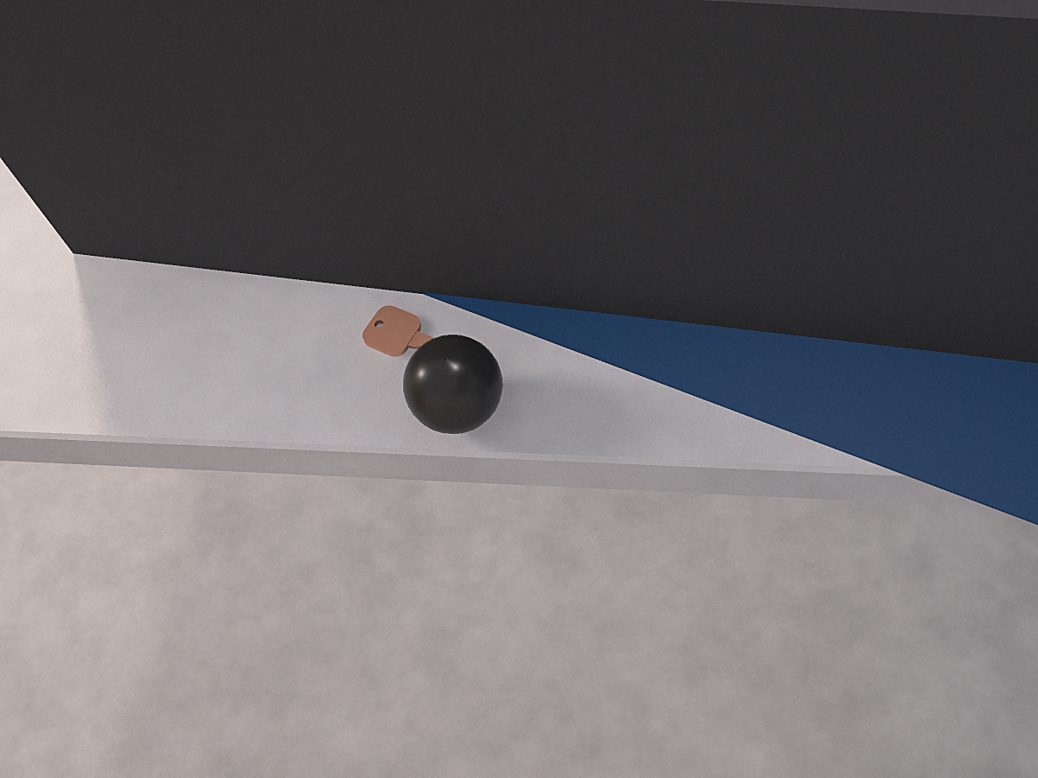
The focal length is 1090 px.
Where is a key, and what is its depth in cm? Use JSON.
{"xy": [394, 332], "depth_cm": 47.1}
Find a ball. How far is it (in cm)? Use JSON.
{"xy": [452, 384], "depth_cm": 41.5}
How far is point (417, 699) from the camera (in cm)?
106.2
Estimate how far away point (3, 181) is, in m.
0.548
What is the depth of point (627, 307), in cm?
45.8
